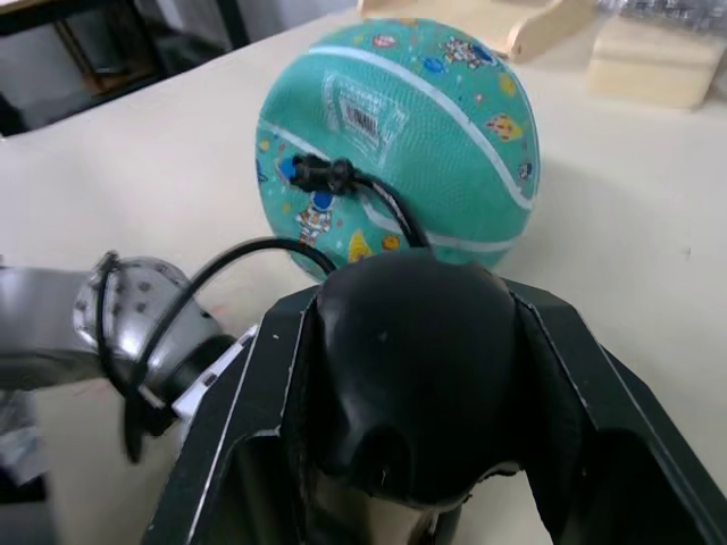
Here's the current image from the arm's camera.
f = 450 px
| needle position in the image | needle not found |
